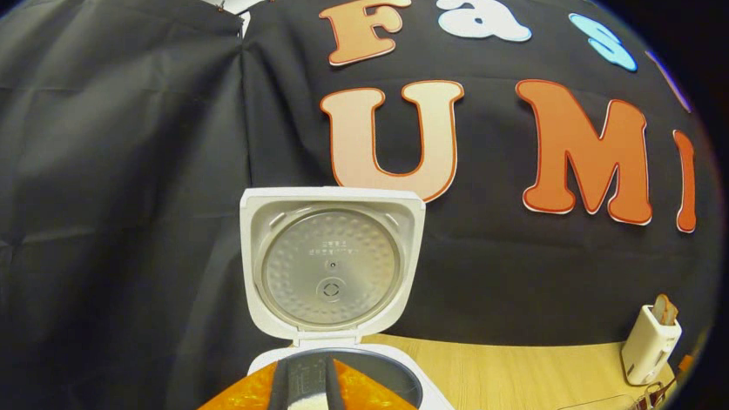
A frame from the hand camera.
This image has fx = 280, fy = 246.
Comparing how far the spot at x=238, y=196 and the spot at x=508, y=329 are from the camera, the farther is the spot at x=238, y=196.
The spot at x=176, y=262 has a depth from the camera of 52.6 centimeters.
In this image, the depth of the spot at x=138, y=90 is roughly 45.9 centimeters.
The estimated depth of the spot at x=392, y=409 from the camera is 8.2 centimeters.
